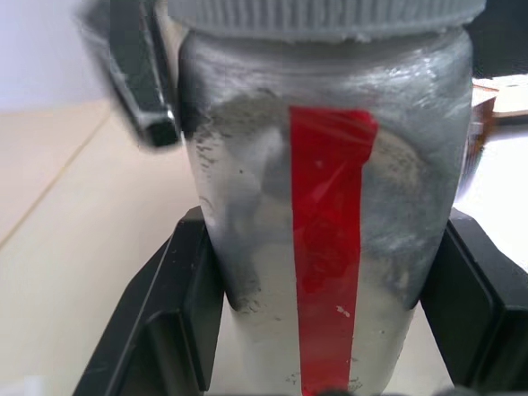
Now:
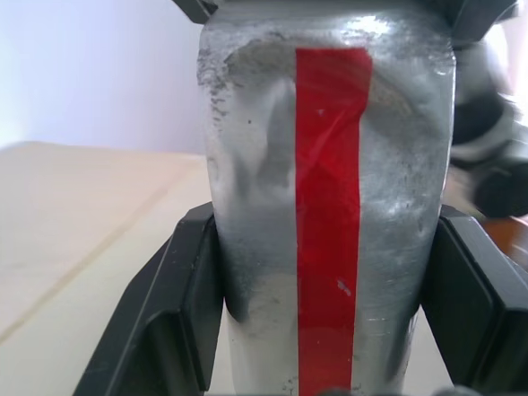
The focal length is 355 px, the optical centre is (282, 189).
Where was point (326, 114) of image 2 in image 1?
moved
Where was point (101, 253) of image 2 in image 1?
[58, 206]
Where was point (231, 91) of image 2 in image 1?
moved
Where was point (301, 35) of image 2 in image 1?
moved
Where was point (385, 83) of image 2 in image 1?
moved
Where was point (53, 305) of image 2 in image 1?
[16, 263]
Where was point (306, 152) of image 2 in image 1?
moved
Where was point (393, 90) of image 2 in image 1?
moved
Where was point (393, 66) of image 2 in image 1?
moved
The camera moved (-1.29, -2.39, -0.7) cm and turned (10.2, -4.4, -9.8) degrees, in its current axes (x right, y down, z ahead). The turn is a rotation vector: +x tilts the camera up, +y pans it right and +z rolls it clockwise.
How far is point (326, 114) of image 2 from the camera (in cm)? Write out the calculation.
Match in image 1: it moved, so can't triangulate
Depth ~ 5.9 cm
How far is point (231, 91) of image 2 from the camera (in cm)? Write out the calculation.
Match in image 1: it moved, so can't triangulate
Depth ~ 6.2 cm
